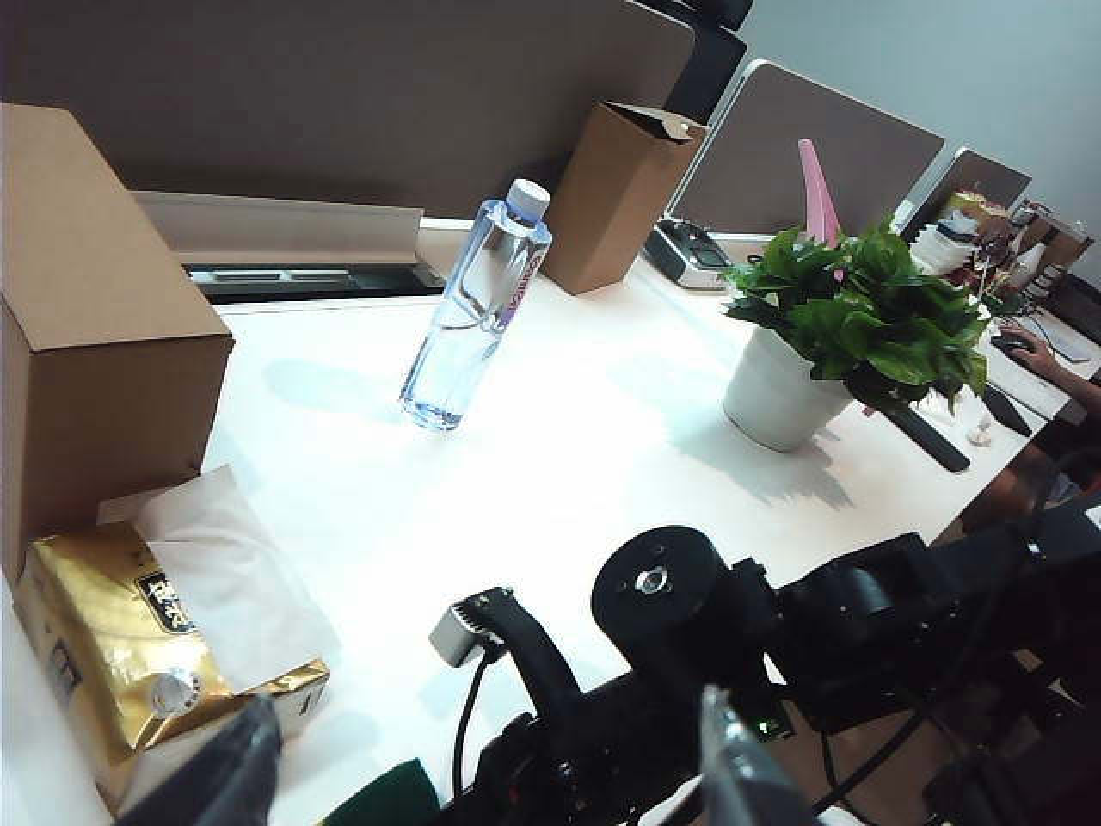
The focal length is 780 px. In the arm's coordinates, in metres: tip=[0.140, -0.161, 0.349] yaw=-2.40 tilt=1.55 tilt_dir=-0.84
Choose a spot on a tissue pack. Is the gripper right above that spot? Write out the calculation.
Tissue pack: at (135, 680)
Where the gripper would land: below the image
Gap right in the image ≈ -0.099 m
Gap up in the image ≈ 0.186 m
Image right, in the arm's axes = (cos(yaw), sin(yaw)) = (cos(-2.40), sin(-2.40)) = (-0.737, -0.675)
Image up, in the arm's axes = (-sin(yaw), cos(yaw)) = (0.675, -0.737)
Move = gap right × image right + gap up × image up = -0.099 × (-0.737, -0.675) + 0.186 × (0.675, -0.737) = (0.199, -0.070) m
New position = tip + move = (0.140, -0.161) + (0.199, -0.070) = (0.339, -0.231) m
Distance to move = √(0.199² + (-0.070)²) = 0.211 m
Lined up (within 0.02 m)? 0.211 ≥ 0.02, so no
